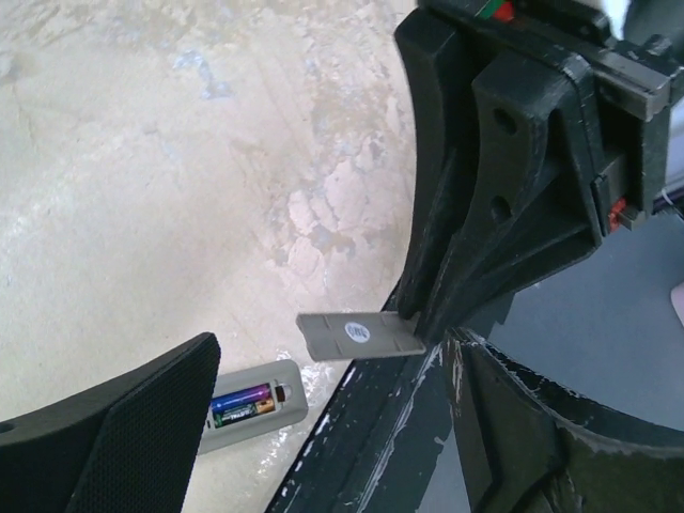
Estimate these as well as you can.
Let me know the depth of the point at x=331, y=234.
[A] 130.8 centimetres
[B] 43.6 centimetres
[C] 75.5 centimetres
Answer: [B] 43.6 centimetres
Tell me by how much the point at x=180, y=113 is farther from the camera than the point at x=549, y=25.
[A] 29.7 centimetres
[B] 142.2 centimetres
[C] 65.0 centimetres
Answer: [A] 29.7 centimetres
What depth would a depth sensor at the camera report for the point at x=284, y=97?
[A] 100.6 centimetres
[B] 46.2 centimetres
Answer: [B] 46.2 centimetres
